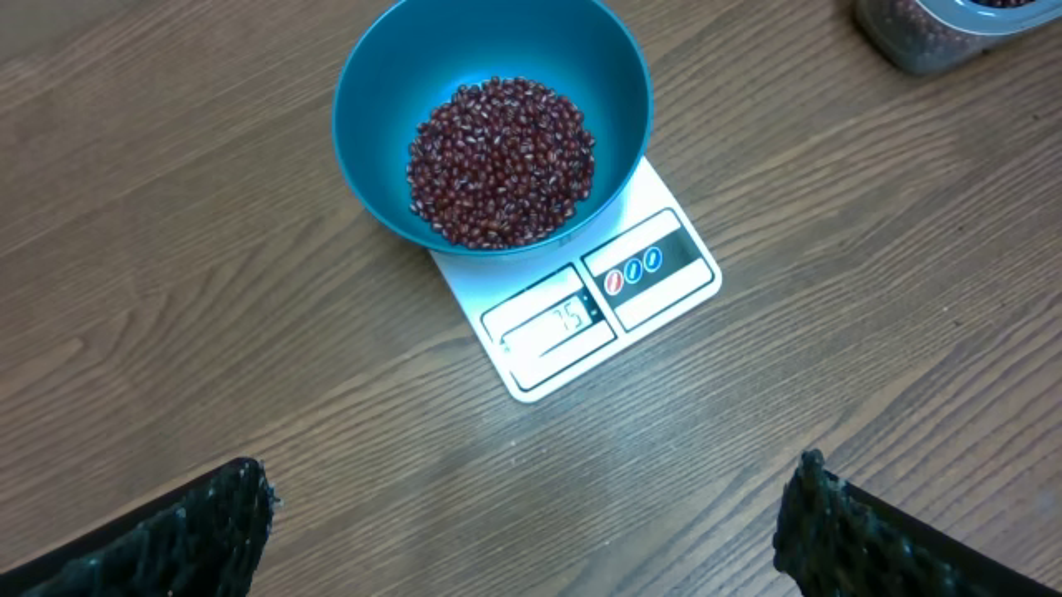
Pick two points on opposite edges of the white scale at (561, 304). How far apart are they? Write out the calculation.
Actual span ≈ 15.3 cm
Edge pixels: (475, 332), (683, 212)
Apparent span = √((683 − 475)² + (332 − 212)²) = 240 px
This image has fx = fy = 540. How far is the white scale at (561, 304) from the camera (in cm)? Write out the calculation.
Distance from the camera = focal length × actual span / apparent span = 540 × 15.3 / 240 = 34.4 cm
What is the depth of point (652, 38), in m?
0.401
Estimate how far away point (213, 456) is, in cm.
34.5
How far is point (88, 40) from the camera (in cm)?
43.4
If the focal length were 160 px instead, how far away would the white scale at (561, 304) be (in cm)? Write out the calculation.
Distance from the camera = focal length × actual span / apparent span = 160 × 15.3 / 240 = 10.2 cm
